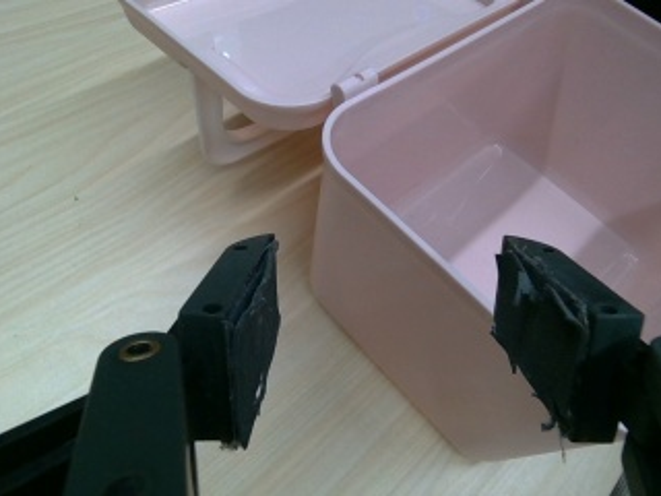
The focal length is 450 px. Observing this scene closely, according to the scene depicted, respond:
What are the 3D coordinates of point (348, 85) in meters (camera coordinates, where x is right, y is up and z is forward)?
(0.007, 0.064, 0.178)

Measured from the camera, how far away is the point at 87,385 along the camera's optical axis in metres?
0.235

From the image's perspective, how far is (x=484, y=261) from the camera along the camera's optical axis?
0.974 ft

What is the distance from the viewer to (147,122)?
327mm

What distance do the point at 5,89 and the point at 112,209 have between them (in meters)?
0.134

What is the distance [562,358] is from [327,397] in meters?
0.184

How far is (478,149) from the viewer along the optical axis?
34.3 cm

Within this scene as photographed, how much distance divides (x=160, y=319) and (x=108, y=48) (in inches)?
9.37

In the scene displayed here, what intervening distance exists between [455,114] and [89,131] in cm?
24.7

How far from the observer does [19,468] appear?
6.4 cm

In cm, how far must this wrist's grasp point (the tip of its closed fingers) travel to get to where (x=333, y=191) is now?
6.8

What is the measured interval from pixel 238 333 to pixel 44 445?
0.031 m

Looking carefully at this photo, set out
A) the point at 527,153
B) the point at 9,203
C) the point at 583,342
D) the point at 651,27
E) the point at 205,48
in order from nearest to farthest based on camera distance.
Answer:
the point at 583,342 → the point at 205,48 → the point at 651,27 → the point at 9,203 → the point at 527,153

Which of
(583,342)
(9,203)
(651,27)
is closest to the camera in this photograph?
(583,342)

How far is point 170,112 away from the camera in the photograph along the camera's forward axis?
13.15 inches

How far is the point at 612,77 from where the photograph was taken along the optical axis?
10.49 inches

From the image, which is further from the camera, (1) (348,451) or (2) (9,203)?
(2) (9,203)

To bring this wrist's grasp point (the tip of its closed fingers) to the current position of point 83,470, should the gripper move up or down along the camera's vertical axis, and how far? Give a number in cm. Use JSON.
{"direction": "down", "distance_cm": 1.7}

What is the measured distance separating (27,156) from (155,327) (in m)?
0.153

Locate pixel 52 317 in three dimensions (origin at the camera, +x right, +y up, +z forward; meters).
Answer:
(-0.151, -0.038, 0.250)

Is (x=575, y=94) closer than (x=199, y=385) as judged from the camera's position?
No

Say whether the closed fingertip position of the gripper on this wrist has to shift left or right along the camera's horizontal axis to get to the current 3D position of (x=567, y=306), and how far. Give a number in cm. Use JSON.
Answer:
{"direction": "right", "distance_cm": 2.6}

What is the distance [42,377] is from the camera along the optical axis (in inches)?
9.23

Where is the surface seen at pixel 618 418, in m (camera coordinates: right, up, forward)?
(0.048, -0.029, 0.073)

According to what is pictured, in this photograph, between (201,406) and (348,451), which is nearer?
(201,406)

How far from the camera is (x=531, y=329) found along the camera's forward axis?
0.086 m

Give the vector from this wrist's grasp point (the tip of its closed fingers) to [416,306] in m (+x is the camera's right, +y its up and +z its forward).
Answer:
(0.019, -0.016, 0.063)
